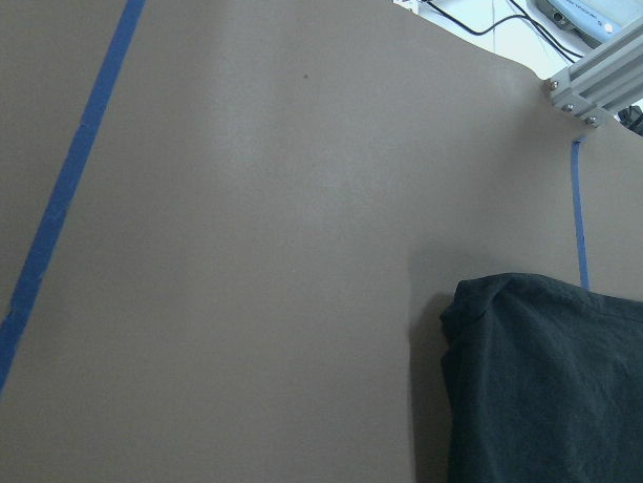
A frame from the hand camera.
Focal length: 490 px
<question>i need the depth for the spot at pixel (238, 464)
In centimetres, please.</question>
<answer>25.3 centimetres.</answer>
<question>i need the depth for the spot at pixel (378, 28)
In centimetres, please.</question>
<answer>40.5 centimetres.</answer>
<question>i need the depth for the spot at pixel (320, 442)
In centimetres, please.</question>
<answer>27.5 centimetres.</answer>
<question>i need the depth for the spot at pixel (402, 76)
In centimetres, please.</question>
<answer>40.0 centimetres.</answer>
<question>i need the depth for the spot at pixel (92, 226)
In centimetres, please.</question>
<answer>25.8 centimetres.</answer>
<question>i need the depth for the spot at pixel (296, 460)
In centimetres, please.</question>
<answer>26.6 centimetres.</answer>
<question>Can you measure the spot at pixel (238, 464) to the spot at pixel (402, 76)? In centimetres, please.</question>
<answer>31.1 centimetres.</answer>
